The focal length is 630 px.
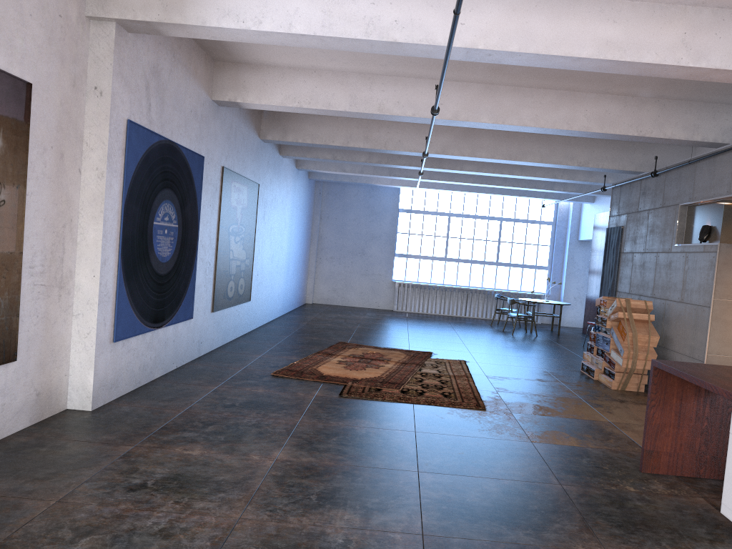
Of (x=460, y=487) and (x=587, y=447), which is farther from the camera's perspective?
(x=587, y=447)

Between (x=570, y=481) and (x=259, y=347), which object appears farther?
(x=259, y=347)

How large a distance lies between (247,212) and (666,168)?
6.75 metres

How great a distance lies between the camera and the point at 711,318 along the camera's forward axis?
7.94m

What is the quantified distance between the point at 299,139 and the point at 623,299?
19.8ft

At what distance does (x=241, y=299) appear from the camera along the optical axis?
1084 cm

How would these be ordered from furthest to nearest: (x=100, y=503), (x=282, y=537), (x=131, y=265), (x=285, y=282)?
(x=285, y=282), (x=131, y=265), (x=100, y=503), (x=282, y=537)

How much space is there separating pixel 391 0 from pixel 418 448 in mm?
3854

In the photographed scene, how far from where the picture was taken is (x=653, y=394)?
531cm

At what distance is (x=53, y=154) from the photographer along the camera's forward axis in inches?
203

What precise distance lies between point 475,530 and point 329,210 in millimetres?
15341

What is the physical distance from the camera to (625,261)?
36.5ft

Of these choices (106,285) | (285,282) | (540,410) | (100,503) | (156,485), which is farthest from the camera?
(285,282)

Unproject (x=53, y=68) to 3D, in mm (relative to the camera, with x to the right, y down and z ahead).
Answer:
(-2713, -1760, 5063)

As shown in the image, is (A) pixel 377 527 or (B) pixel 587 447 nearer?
(A) pixel 377 527

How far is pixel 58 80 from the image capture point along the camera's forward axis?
514 centimetres

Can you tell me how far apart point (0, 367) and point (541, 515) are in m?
4.06

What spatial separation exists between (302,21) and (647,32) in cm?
294

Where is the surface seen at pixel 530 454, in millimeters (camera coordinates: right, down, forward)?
(1218, 1464, 5586)

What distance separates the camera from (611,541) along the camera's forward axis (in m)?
3.92

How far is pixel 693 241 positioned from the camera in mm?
8807

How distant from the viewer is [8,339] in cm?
477

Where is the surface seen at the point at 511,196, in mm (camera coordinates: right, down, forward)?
(3174, -2469, 16968)
